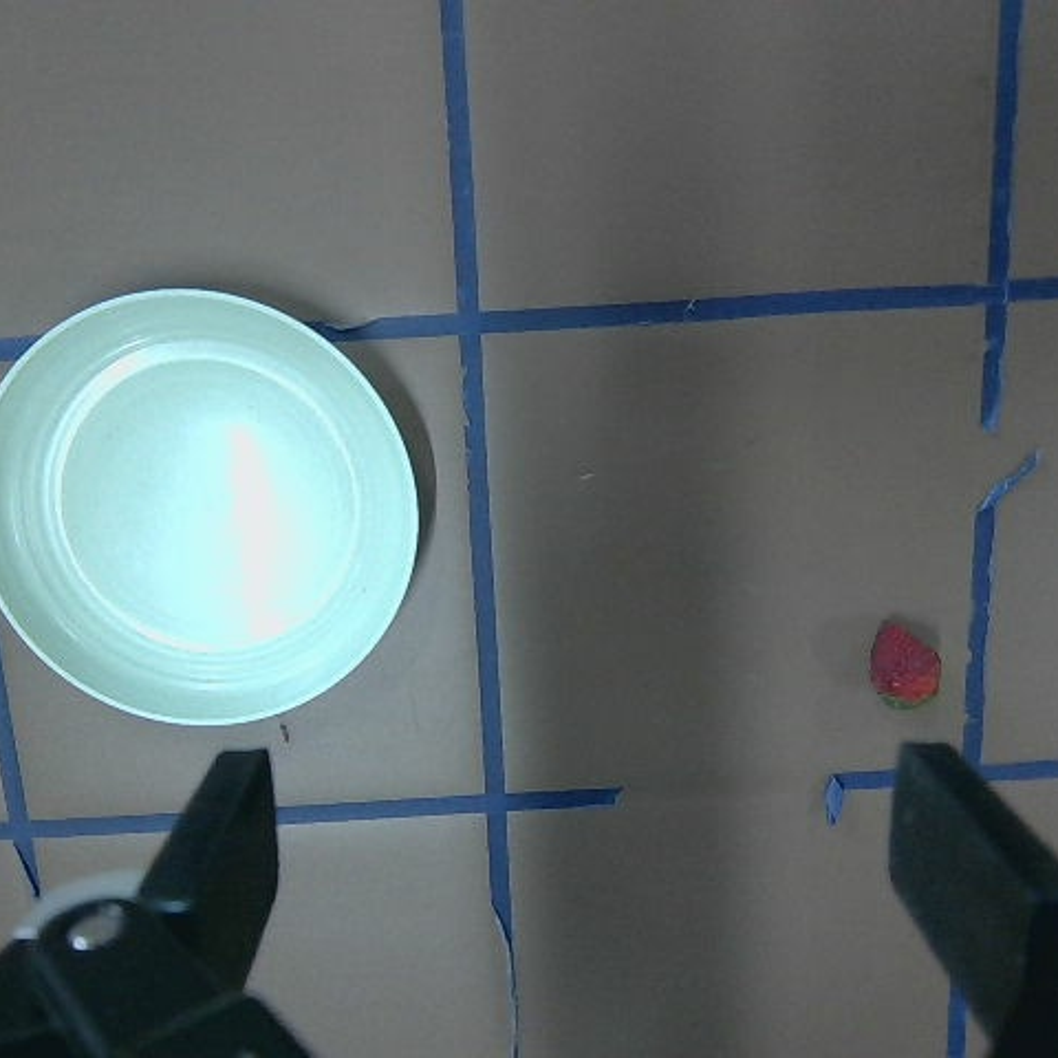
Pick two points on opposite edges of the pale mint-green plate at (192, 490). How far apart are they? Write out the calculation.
Physical size ≈ 19.8 cm
Edge pixels: (192, 292), (192, 724)
Apparent size = 724 - 292 = 432 px
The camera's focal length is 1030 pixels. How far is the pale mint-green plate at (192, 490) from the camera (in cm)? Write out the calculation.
Depth = focal length * physical size / apparent size = 1030 * 19.8 / 432 = 47.2 cm
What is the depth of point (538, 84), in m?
0.443
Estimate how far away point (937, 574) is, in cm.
49.4
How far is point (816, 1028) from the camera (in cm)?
54.7
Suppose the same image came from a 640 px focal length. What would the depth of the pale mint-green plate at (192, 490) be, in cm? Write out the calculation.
Depth = focal length * physical size / apparent size = 640 * 19.8 / 432 = 29.3 cm
